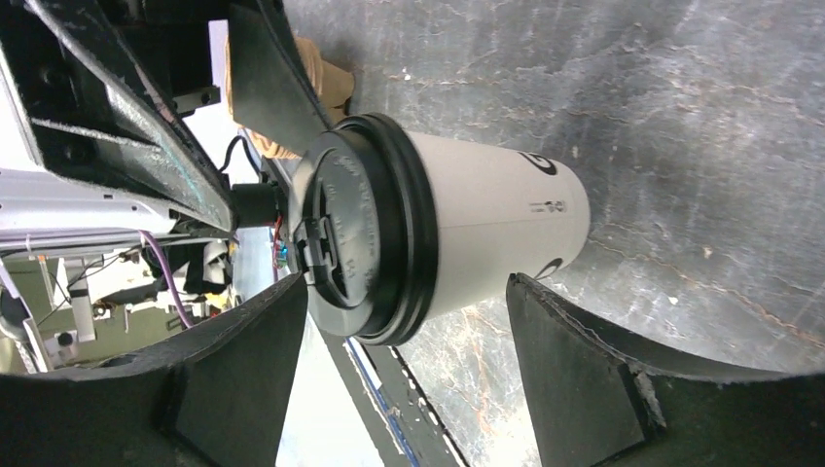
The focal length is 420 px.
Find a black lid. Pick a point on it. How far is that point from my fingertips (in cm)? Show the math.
Where the fingertips would meet: pixel (405, 282), depth ≈ 15.0 cm
Black lid: pixel (362, 208), depth ≈ 13.4 cm
Forward = object depth - fingertip depth = 13.4 - 15.0 = -1.6 cm
Right of the fingertips ≈ -1.4 cm
Down from the fingertips ≈ -2.5 cm
Straight-line distance = √(forward² + right² + down²) = √((-1.6)² + (-1.4)² + (-2.5)²) = 3.3 cm
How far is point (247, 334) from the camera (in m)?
0.10
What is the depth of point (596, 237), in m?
0.20
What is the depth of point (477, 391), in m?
0.28
